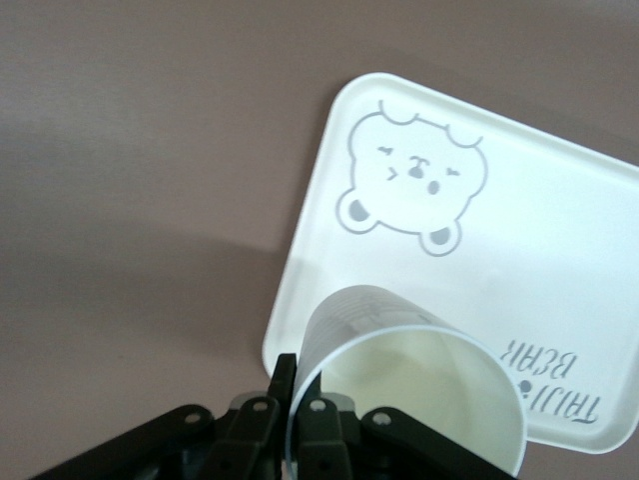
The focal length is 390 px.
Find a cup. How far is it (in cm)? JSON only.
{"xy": [382, 352], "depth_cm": 21.0}
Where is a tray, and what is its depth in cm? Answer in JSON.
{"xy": [497, 224], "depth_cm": 28.1}
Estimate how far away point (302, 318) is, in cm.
26.5
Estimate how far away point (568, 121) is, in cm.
28.1
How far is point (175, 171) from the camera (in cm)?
24.7
